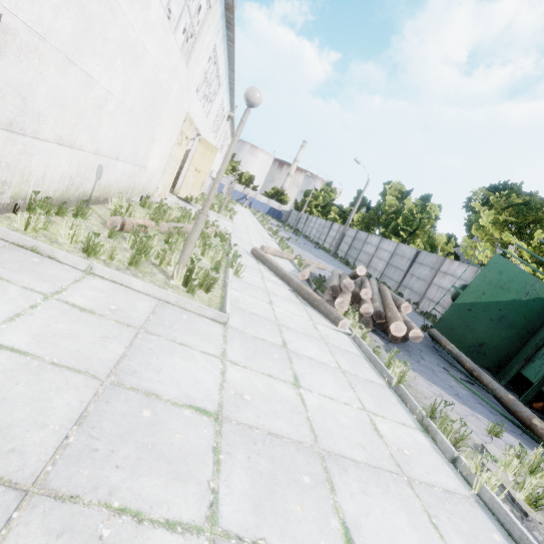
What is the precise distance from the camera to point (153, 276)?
5410 millimetres

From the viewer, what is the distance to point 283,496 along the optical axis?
7.95 ft

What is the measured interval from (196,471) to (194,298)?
3.26 meters

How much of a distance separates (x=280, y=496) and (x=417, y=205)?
3115cm

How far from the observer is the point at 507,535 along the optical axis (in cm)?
319

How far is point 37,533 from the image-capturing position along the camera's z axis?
5.20 feet

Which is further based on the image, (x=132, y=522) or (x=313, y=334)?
(x=313, y=334)

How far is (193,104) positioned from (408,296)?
1774cm

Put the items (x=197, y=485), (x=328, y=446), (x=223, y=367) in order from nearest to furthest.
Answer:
(x=197, y=485), (x=328, y=446), (x=223, y=367)

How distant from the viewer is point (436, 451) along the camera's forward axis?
412 centimetres

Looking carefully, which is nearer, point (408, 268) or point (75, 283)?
point (75, 283)

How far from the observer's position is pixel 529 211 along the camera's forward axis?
58.7ft

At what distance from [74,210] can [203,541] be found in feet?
20.8

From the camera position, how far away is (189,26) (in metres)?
9.38

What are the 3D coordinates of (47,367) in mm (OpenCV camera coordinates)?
(-1756, 738, 2548)

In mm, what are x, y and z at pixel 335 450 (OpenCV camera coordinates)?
(615, 1730, 3212)

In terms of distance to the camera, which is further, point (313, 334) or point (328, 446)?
point (313, 334)

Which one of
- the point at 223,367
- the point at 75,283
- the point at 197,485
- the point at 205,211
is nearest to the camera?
the point at 197,485

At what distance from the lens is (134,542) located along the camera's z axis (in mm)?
1730

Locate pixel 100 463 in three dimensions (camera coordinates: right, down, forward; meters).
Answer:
(-1.06, 1.17, 2.03)

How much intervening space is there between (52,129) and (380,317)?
27.4ft

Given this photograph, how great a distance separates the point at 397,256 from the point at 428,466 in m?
23.2

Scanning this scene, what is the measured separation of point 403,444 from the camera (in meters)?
3.91
